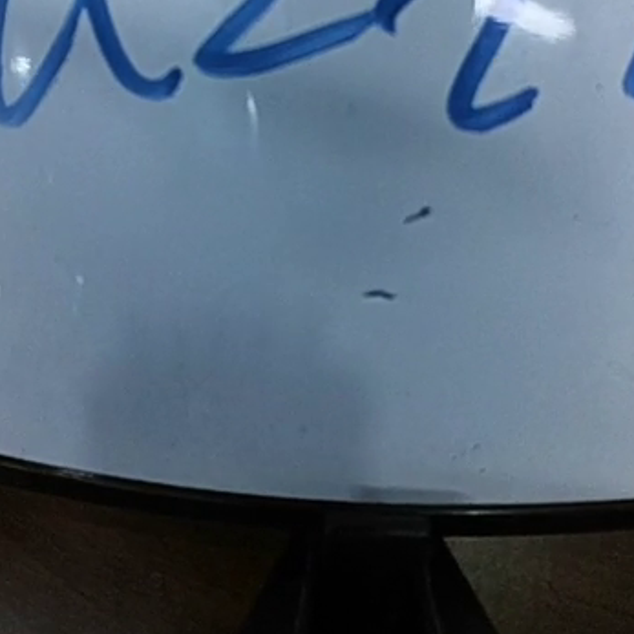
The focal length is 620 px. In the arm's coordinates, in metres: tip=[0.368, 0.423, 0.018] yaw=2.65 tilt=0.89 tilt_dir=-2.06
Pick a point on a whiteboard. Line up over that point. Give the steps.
Whiteboard: pixel (366, 147)
Where the gripper would land: (366, 562)
Error right in the image ~ 0.001 m
Error up in the image ~ 0.055 m
Image right, in the arm's axes = (cos(yaw), sin(yaw)) = (cos(2.65), sin(2.65)) = (-0.882, 0.472)
Image up, in the arm's axes = (-sin(yaw), cos(yaw)) = (-0.472, -0.882)
Move = error right * image right + error up * image up = 0.001 * (-0.882, 0.472) + 0.055 * (-0.472, -0.882) = (-0.027, -0.048) m
Target = tip + move = (0.368, 0.423) + (-0.027, -0.048) = (0.341, 0.375) m
Length of the move = sqrt((-0.027)**2 + (-0.048)**2) = 0.055 m
Lined up already (within 0.02 m)? 0.055 >= 0.02, so no
